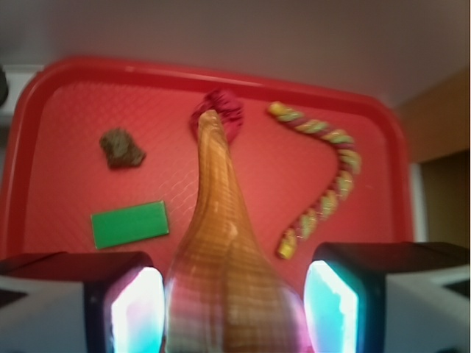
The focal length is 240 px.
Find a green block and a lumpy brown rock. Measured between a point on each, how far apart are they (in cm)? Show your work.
Green block: pixel (129, 224), depth: about 20.1 cm
Lumpy brown rock: pixel (120, 147), depth: about 19.4 cm
Difference in the image plane: about 6.4 cm
Depth difference = 20.1 - 19.4 = 0.7 cm
Distance = sqrt(difference in the image plane^2 + depth difference^2) = sqrt(6.4^2 + 0.7^2) = 6.4 cm
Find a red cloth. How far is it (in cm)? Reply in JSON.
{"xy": [223, 101], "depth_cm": 21.0}
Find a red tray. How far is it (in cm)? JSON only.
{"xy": [59, 182], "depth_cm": 21.2}
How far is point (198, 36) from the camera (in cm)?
21.4
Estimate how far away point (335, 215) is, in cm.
26.1
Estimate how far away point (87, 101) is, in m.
0.23
